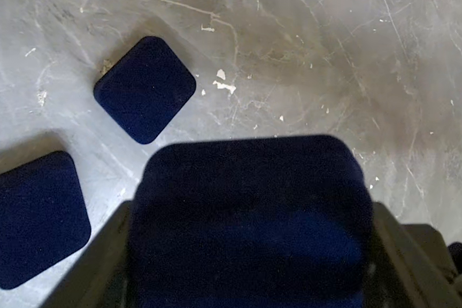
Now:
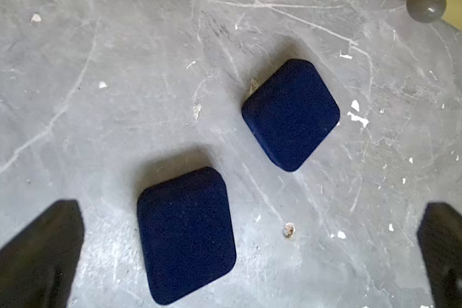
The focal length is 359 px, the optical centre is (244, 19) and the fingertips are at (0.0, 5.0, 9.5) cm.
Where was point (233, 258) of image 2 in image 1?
[87, 233]
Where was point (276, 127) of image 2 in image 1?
[128, 104]
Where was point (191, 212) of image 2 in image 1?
[32, 197]
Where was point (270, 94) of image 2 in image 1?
[121, 73]
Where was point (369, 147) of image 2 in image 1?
[237, 111]
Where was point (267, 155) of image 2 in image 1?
[125, 131]
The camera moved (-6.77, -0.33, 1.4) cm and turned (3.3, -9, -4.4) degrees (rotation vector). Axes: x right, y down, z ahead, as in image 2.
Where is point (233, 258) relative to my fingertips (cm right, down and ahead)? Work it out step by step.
Same point in image 1: (87, 233)
Lens distortion: small
Without the rotation = (87, 233) rotated by (-3.3, 9, 4.4) degrees = (130, 238)
Disparity in x = 130 − 233 = -103 px
Pixels from centre = 130 − 244 = -114 px
Depth = (focal length × move right − pixels from centre × move ahead) / disparity = (359 × (-6.77) − (-114) × 1.4) / (-103) = (-2430.43 − (-159.6)) / (-103) = -2270.83 / (-103) = 22.0 cm
Right of the camera ≈ -0.7 cm
Down from the camera ≈ 13.8 cm
Offset = (right, down, depth) − fingertips = (-0.7, 13.8, 22.0) − (0.0, 5.0, 9.5) = (-0.7, 8.8, 12.5) cm
Between the fingers? no
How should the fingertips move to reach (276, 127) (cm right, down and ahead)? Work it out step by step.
Same point in image 1: (128, 104)
Lens distortion: small
Without the rotation = (128, 104) rotated by (-3.3, 9, 4.4) degrees = (180, 116)
Disparity in x = 180 − 276 = -96 px
Pixels from centre = 180 − 244 = -64 px
Depth = (focal length × move right − pixels from centre × move ahead) / disparity = (359 × (-6.77) − (-64) × 1.4) / (-96) = (-2430.43 − (-89.6)) / (-96) = -2340.83 / (-96) = 24.4 cm
Right of the camera ≈ 2.2 cm
Down from the camera ≈ 6.9 cm
Offset = (right, down, depth) − fingertips = (2.2, 6.9, 24.4) − (0.0, 5.0, 9.5) = (2.2, 1.9, 14.9) cm
Between the fingers? no
